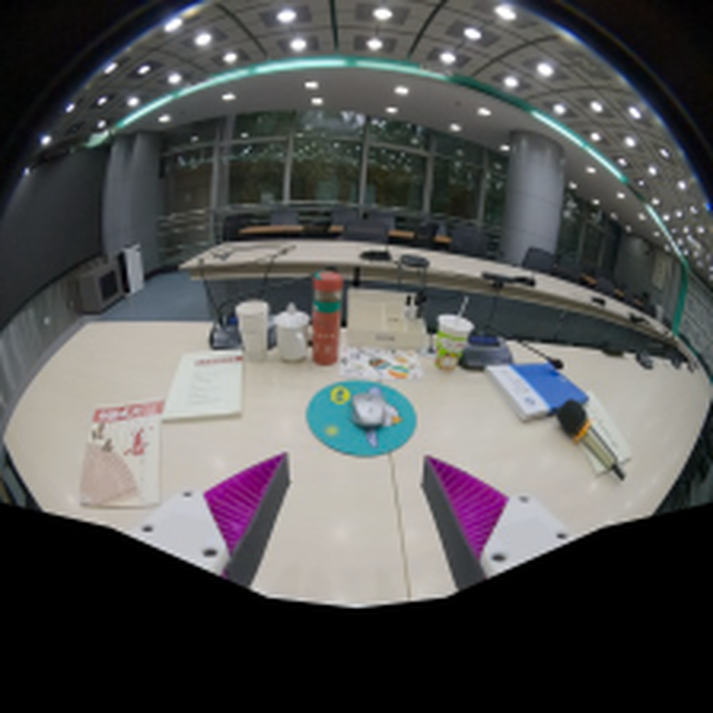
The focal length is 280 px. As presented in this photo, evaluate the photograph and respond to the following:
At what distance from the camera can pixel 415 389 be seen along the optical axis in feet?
2.093

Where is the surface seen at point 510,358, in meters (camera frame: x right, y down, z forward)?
(0.465, 0.007, 0.752)

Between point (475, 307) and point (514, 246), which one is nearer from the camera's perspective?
point (475, 307)

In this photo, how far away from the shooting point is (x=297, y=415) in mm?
537

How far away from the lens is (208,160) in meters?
3.640

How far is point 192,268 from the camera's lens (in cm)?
166.5

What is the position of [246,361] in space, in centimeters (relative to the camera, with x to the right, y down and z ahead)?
(-28.6, 1.4, 68.4)

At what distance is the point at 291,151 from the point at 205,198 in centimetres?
183.9

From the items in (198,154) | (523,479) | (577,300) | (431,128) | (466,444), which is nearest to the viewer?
(523,479)

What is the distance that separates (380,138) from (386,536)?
226.26 inches

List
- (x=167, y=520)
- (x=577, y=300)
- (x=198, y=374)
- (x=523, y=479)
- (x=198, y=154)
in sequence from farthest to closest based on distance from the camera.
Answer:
1. (x=198, y=154)
2. (x=577, y=300)
3. (x=198, y=374)
4. (x=523, y=479)
5. (x=167, y=520)

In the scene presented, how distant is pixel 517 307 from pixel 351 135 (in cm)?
424.6

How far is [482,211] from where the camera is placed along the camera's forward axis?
194.19 inches

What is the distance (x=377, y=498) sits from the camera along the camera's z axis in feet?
1.283

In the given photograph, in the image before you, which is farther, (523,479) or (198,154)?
(198,154)

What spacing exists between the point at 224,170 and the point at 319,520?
225.81 inches

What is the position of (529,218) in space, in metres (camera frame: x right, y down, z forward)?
(2.591, -2.062, 3.181)

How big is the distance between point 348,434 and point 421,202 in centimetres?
550.5

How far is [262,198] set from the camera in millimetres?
4406

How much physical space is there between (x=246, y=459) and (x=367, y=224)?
2.825 metres

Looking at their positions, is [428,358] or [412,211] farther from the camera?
[412,211]

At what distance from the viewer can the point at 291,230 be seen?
3381mm

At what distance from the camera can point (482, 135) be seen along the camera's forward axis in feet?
11.545
